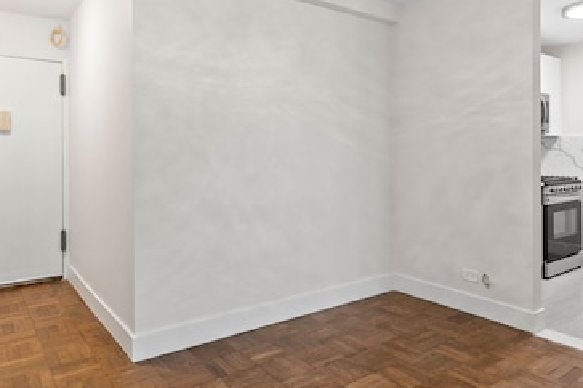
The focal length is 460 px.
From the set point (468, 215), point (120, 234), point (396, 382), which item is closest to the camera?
point (396, 382)

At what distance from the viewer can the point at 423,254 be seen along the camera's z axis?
3.71 m

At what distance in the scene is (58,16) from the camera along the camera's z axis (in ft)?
13.5

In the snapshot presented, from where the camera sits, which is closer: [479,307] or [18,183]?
[479,307]

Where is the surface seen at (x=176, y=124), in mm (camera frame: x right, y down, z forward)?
(-681, -420, 2725)

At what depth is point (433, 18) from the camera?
3500mm

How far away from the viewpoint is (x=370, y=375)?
2.46m

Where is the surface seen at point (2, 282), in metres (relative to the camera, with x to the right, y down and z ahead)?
(-2.51, 0.77, 4.09)

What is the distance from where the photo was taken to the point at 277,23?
313 cm

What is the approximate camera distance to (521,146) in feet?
9.84

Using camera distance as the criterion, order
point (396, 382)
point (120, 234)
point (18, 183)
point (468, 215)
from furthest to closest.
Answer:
1. point (18, 183)
2. point (468, 215)
3. point (120, 234)
4. point (396, 382)

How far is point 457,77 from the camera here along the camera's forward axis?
3348mm

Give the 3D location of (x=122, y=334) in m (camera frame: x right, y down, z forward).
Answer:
(-1.01, 0.83, 2.81)

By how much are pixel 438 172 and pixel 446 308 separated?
1044mm

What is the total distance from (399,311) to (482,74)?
1831 mm

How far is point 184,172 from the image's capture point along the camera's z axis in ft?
9.13

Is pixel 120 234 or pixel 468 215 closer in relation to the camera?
pixel 120 234

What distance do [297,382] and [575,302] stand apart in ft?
8.41

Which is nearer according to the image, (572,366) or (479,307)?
(572,366)

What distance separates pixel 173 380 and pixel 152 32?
1908 millimetres

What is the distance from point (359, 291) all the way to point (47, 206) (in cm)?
288

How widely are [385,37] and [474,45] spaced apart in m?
0.86

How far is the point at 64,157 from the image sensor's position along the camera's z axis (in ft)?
13.9
